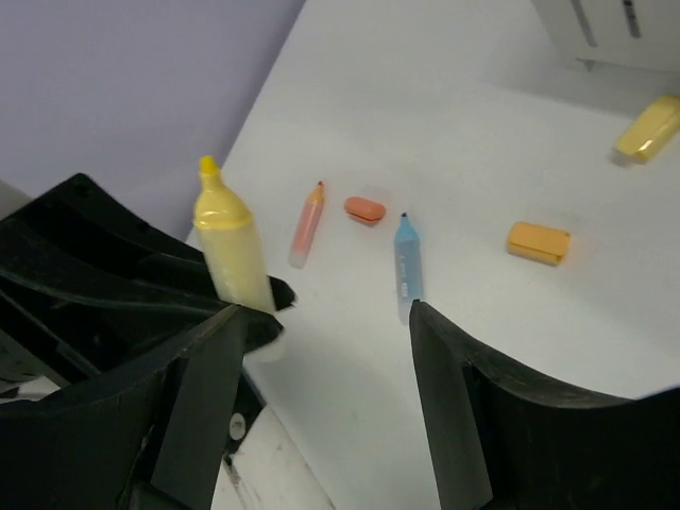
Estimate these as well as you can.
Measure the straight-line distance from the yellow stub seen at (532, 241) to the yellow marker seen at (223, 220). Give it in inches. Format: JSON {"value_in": 9.0}
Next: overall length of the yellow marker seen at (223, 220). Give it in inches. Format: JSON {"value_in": 2.6}
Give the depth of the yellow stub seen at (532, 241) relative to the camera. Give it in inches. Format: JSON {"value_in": 11.7}
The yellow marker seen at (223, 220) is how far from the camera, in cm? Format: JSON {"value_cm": 16.1}
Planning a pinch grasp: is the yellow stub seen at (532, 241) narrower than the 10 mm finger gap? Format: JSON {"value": false}
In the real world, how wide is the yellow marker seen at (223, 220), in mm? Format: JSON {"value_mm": 23}
